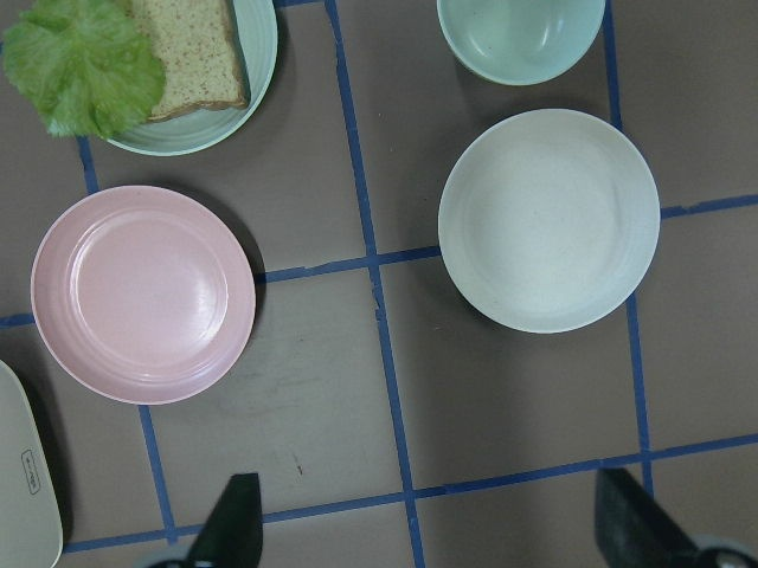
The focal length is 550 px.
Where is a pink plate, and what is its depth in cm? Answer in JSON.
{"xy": [143, 290], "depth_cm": 51.4}
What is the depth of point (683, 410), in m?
0.558
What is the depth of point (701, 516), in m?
0.576
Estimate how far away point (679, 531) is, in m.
0.109
